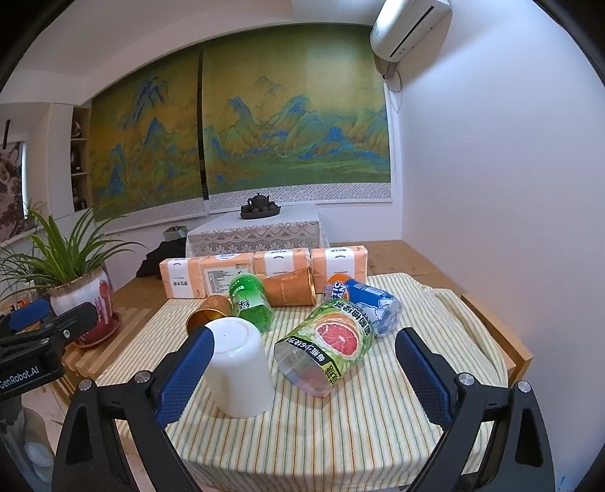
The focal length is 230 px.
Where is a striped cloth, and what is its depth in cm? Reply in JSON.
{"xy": [366, 436], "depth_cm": 18.3}
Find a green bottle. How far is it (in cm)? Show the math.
Pixel: (246, 291)
Edges: (233, 311), (266, 298)
Span in pixels = sqrt((266 - 233)^2 + (311 - 298)^2) = 35 px
True span ≈ 5.6 cm
Distance from the camera = focal length * true span / span in pixels = 230 * 5.6 / 35 = 36.8 cm
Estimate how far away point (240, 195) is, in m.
1.761
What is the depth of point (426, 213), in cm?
139.6
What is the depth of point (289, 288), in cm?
41.0
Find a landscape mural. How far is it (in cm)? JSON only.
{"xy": [293, 100], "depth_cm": 149.1}
